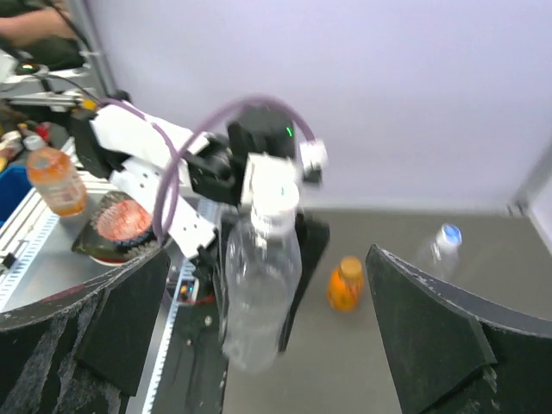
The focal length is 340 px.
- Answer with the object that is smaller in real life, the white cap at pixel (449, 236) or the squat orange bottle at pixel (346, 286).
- the white cap
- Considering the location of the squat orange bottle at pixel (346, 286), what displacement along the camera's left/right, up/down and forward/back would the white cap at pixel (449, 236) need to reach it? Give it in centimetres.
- left 14.6 centimetres / down 9.7 centimetres / forward 8.4 centimetres
